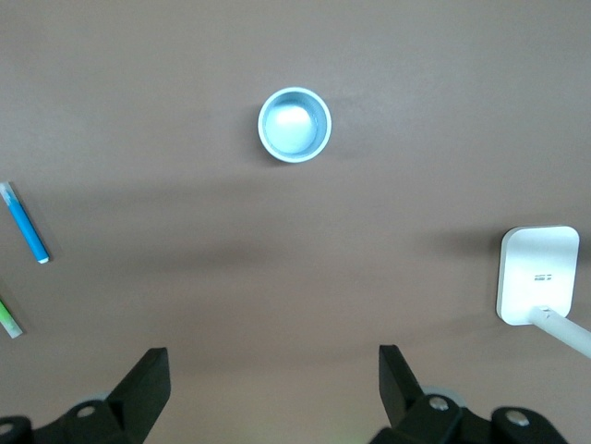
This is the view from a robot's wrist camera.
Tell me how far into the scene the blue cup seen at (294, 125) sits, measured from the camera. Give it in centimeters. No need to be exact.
52 centimeters.
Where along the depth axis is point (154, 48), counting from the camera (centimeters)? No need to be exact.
50 centimeters.
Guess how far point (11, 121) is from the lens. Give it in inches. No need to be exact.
20 inches.
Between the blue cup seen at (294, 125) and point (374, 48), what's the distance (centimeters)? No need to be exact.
16 centimeters.
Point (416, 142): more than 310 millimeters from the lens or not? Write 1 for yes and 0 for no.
1
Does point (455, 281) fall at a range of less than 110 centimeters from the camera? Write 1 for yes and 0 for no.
1
